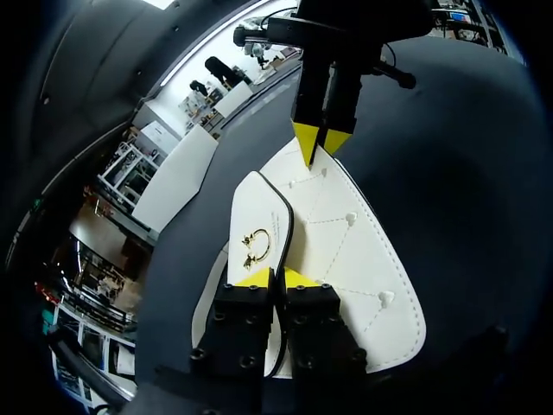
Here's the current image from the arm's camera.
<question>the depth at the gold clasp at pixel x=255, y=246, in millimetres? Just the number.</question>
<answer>150</answer>
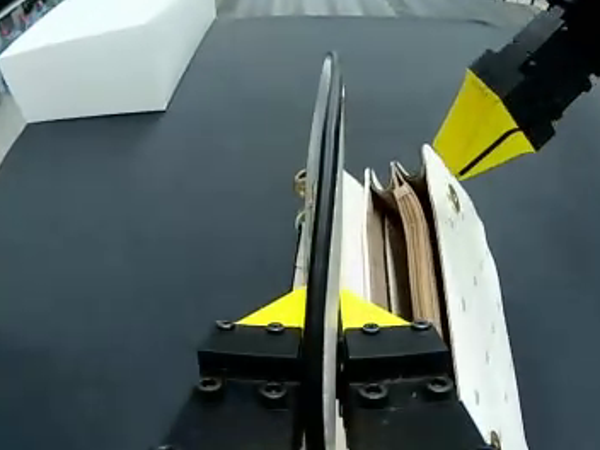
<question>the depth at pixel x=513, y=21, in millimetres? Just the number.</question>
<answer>723</answer>
